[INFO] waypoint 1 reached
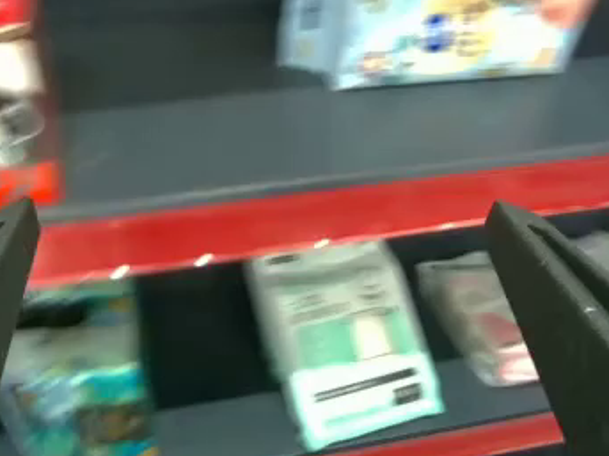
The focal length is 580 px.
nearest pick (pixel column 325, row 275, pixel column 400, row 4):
Pixel column 400, row 4.
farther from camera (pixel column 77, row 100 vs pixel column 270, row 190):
Pixel column 77, row 100.
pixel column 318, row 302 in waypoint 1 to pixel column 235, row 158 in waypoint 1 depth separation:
31.4 cm.
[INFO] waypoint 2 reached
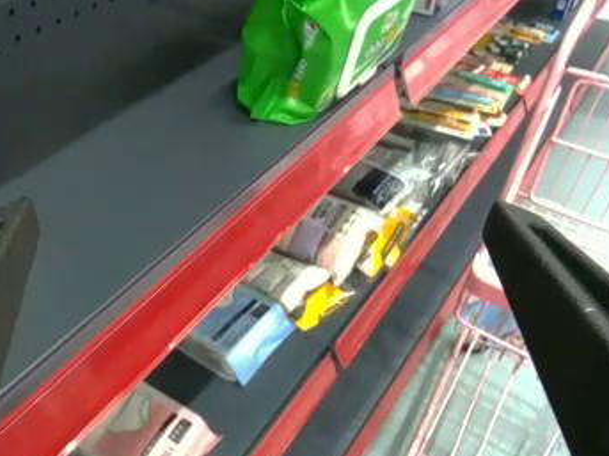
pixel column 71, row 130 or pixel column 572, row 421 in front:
Pixel column 572, row 421.
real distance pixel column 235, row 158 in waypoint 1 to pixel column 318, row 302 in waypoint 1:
35.2 cm.
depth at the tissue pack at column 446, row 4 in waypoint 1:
48.4 cm.
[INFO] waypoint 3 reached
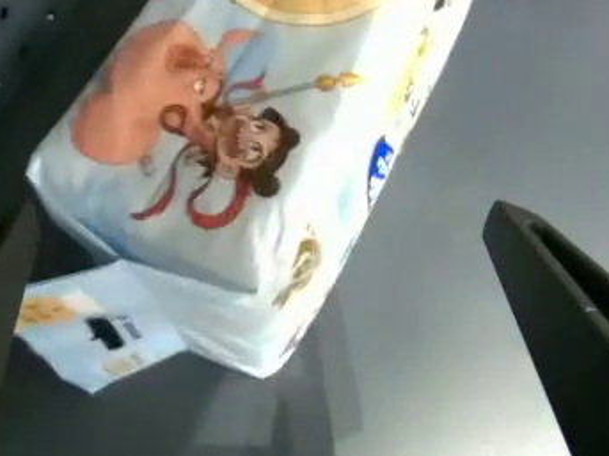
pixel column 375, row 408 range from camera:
22.3 cm.
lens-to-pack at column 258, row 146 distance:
15.3 cm.
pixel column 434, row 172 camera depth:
26.2 cm.
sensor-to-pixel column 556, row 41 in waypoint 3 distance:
28.9 cm.
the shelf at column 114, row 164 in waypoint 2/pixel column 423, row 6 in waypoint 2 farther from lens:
Pixel column 423, row 6 in waypoint 2.
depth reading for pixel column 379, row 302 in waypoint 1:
76.3 cm.
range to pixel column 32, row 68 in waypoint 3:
28.3 cm.
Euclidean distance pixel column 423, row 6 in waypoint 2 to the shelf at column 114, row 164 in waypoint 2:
40.5 cm.
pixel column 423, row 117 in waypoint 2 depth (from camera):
124.6 cm.
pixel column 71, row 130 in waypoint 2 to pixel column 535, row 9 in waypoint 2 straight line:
165.2 cm.
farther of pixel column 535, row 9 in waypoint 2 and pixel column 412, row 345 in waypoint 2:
Pixel column 535, row 9 in waypoint 2.
